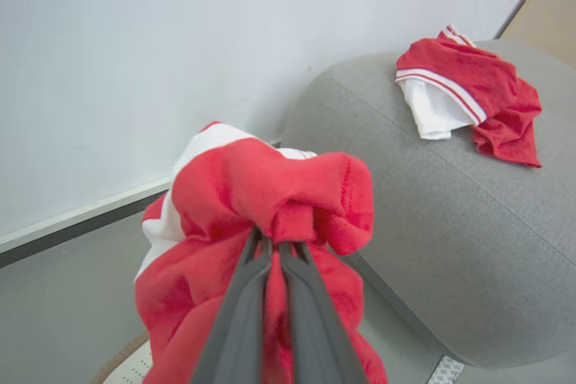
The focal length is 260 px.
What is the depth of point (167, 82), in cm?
42.2
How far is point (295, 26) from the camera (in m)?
0.496
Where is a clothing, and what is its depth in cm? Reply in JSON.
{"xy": [464, 88], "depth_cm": 33.2}
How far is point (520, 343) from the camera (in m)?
0.322
